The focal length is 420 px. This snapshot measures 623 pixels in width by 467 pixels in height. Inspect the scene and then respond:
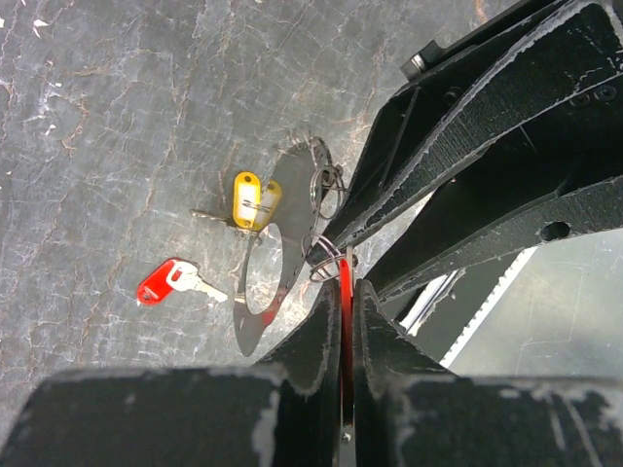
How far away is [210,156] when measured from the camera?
1.178 ft

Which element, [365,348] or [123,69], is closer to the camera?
[365,348]

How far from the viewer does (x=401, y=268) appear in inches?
6.27

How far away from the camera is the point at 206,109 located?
0.352 m

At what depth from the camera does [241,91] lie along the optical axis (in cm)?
35.4

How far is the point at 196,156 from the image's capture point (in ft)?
1.172

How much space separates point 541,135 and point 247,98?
0.873ft

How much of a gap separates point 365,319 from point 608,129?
0.093m

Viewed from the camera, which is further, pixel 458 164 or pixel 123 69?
pixel 123 69

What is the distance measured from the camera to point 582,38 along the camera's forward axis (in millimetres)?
96

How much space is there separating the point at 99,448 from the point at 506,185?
0.149 m

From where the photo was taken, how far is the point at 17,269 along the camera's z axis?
0.352m

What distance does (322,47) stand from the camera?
14.07 inches

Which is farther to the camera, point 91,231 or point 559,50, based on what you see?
point 91,231

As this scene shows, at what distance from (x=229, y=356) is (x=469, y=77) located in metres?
0.331

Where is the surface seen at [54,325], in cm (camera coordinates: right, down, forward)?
(-20.8, 7.5, 36.4)

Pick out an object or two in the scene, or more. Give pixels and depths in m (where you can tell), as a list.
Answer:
- yellow key (245, 197): 0.365 m
- loose red key (161, 282): 0.368 m
- keyring (252, 336)

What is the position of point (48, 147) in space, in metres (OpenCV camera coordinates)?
(-0.198, -0.065, 0.339)
